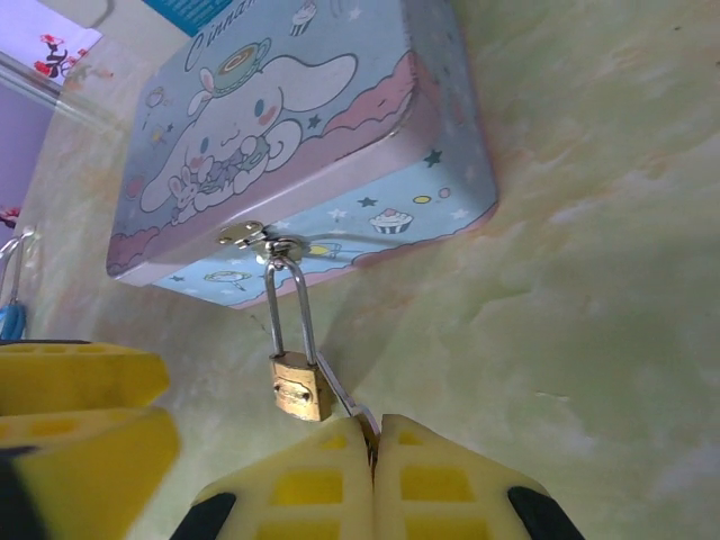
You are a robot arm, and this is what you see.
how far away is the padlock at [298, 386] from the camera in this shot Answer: I'd say 19.2 cm.
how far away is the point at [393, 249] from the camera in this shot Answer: I'd say 19.7 cm.
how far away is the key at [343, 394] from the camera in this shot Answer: I'd say 19.1 cm.
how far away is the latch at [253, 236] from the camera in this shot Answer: I'd say 17.6 cm.
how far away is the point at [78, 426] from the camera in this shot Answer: I'd say 10.8 cm.
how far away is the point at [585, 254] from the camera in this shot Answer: I'd say 15.6 cm.
